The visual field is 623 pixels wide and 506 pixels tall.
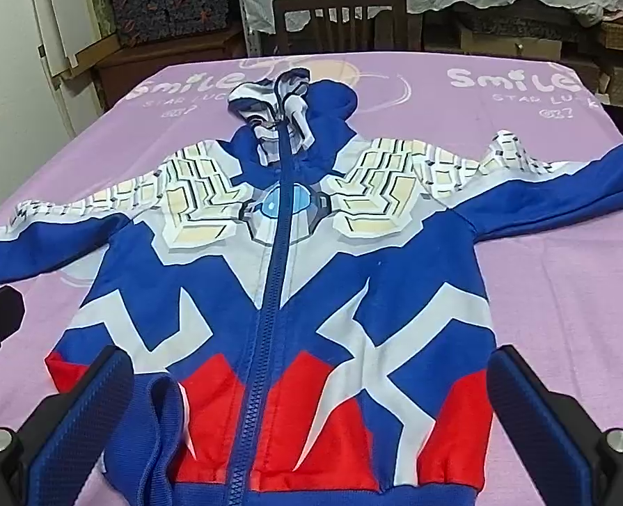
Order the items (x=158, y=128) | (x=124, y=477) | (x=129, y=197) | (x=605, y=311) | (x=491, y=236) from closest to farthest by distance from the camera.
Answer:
(x=124, y=477), (x=605, y=311), (x=491, y=236), (x=129, y=197), (x=158, y=128)

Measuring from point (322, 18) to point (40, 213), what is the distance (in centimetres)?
99.2

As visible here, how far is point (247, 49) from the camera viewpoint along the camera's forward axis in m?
1.383

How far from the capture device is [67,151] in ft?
1.978

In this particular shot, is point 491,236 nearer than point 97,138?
Yes

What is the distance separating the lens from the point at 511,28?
1.090m

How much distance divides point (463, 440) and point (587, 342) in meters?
0.133

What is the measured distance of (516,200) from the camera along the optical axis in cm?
38.2

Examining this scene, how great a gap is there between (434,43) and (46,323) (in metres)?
1.332

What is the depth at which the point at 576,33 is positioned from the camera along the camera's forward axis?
1028mm

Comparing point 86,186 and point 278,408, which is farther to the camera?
point 86,186

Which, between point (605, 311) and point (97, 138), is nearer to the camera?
point (605, 311)

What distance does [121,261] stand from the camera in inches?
14.58

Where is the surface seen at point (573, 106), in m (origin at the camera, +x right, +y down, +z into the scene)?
(0.411, -0.223, 0.555)

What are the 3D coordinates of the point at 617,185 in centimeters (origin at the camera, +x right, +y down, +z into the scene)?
(32.9, -6.8, 37.4)

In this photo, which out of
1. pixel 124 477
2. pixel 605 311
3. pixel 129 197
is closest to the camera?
pixel 124 477

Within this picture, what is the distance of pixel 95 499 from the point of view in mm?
211

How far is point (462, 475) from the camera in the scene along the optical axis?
19.7 cm

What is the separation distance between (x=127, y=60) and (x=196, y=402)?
4.987ft

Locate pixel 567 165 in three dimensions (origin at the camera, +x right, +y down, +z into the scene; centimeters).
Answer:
(30.5, -10.0, 44.0)

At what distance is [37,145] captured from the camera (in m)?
1.262

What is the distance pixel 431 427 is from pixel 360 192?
24.8 cm

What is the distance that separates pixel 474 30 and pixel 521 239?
3.514ft
